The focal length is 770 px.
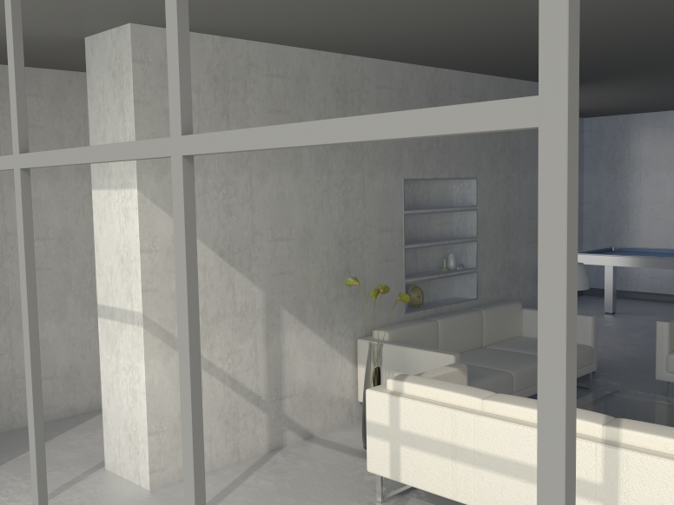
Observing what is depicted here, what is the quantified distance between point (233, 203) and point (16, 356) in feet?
6.71

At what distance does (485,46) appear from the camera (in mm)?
4973

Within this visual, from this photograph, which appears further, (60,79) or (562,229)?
(60,79)

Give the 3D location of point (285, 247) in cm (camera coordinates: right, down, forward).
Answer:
(-32, -3, 479)

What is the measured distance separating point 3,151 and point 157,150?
362 cm

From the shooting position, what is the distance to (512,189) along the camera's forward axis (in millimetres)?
6647

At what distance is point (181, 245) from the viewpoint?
6.36 feet

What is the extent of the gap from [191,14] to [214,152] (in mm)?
2230

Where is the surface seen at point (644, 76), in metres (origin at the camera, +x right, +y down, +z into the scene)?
(2.62, -1.50, 6.71)

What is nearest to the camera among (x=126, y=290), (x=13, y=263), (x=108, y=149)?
(x=108, y=149)

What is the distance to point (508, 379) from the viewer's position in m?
5.15

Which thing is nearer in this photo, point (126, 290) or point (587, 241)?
point (126, 290)

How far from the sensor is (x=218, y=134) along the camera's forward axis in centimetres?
180

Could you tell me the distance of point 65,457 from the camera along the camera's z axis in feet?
15.3

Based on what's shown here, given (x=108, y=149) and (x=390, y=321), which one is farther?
(x=390, y=321)

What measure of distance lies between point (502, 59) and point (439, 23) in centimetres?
144

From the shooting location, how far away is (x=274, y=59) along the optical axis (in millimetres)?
4656

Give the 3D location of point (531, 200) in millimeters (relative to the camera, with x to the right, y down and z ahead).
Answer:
(1715, -455, 6888)

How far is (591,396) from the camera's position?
5.25 metres

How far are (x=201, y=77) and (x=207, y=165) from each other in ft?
1.60

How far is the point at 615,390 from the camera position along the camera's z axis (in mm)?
5395

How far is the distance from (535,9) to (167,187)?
2.12 meters

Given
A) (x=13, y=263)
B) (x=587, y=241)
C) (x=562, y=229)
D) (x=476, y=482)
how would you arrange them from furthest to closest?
1. (x=587, y=241)
2. (x=13, y=263)
3. (x=476, y=482)
4. (x=562, y=229)
